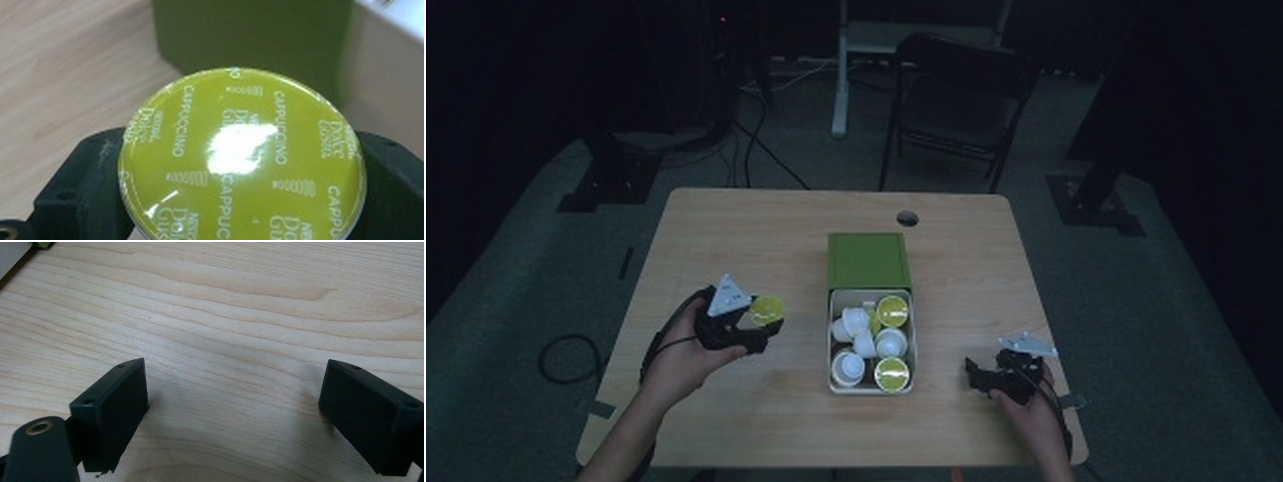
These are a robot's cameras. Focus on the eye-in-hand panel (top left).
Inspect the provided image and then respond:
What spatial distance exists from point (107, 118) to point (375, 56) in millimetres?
173

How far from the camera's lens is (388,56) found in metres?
0.167

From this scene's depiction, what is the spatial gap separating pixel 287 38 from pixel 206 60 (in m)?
0.077

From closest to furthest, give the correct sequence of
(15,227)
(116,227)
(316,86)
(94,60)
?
(15,227), (116,227), (316,86), (94,60)

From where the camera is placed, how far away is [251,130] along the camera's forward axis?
97 mm

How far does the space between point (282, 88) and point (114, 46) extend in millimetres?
237

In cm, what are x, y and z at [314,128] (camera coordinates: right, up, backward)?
(2.4, -0.2, -9.8)

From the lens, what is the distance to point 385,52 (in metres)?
0.168

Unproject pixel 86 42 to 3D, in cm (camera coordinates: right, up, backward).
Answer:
(-9.8, 5.9, -32.2)

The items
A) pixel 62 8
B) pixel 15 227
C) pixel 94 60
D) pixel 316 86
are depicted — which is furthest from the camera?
pixel 62 8

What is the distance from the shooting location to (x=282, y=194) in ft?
0.289

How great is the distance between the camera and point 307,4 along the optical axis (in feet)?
0.589

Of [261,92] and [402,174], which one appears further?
[261,92]

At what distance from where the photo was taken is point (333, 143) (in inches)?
3.78

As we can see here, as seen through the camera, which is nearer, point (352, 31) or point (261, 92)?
point (261, 92)

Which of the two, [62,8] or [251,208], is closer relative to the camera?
[251,208]

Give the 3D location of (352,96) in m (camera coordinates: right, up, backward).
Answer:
(0.065, 0.011, -0.195)

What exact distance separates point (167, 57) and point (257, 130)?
21.4cm

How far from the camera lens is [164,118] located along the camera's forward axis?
0.099 m

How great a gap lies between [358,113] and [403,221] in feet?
0.413

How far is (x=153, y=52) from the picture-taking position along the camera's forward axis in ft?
1.033

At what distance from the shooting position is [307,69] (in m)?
0.201

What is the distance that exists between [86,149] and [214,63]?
0.176 meters
